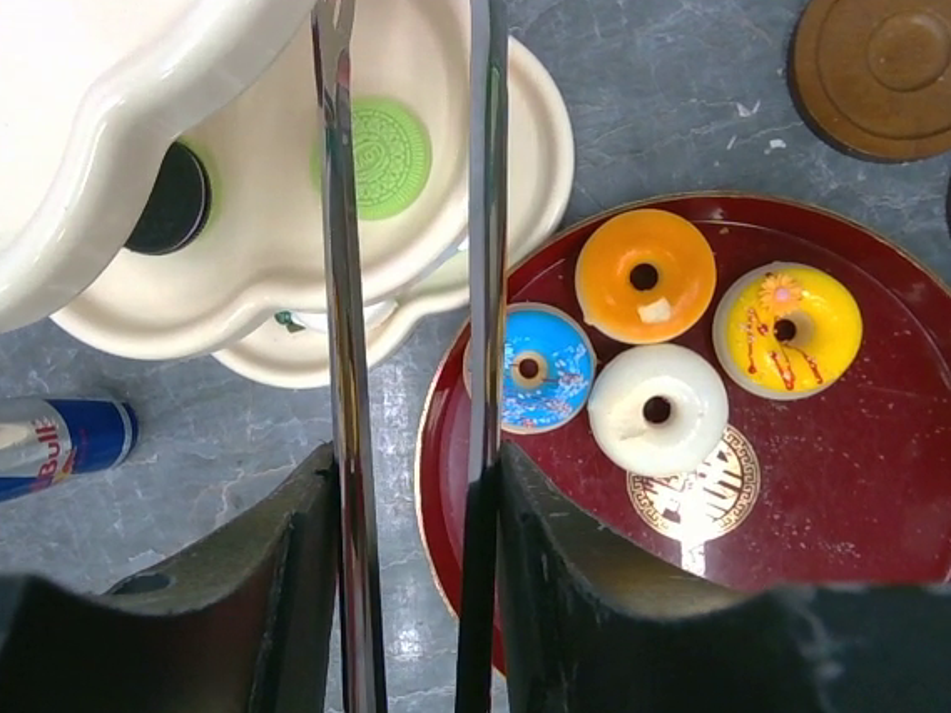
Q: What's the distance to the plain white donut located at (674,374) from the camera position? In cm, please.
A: Maybe 33.1 centimeters.
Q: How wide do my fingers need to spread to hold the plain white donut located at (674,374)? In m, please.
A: Approximately 0.068 meters.
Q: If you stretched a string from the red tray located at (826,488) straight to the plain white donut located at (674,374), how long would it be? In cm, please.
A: approx 10.9 centimeters
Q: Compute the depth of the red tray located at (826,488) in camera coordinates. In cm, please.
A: Roughly 34.8 centimeters from the viewpoint.
